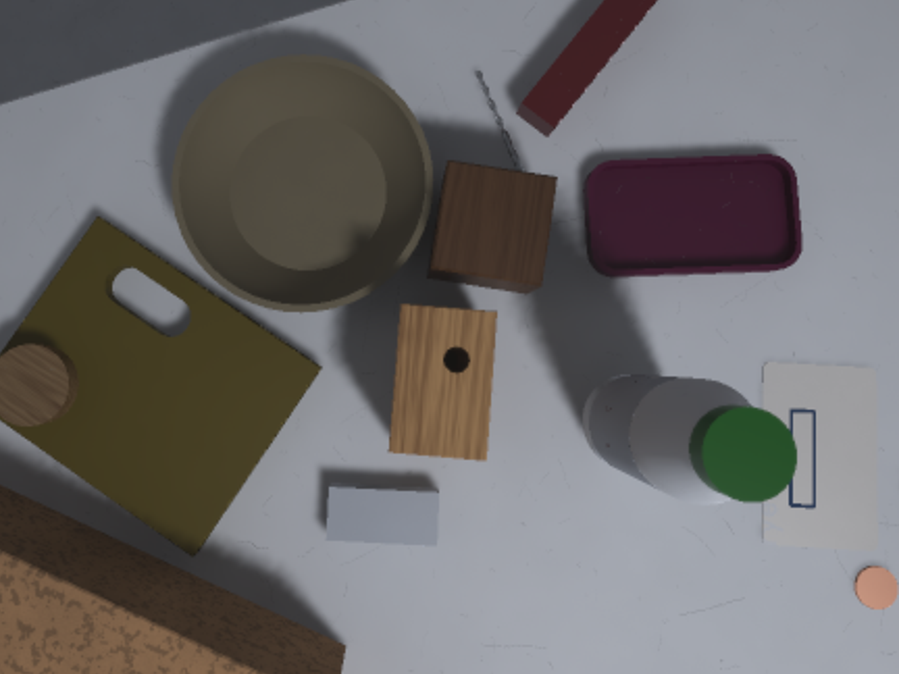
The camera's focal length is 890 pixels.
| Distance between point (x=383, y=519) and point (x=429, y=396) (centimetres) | 8.4 |
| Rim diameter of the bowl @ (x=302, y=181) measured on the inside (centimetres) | 11.4 |
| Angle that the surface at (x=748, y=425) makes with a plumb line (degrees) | 90 |
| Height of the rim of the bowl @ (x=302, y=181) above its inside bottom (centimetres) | 2.7 |
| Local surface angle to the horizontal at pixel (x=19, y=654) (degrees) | 0 |
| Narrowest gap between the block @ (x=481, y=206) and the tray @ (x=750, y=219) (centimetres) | 2.1 |
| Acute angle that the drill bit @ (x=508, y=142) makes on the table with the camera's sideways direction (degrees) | 68 |
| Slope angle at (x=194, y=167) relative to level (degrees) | 59 |
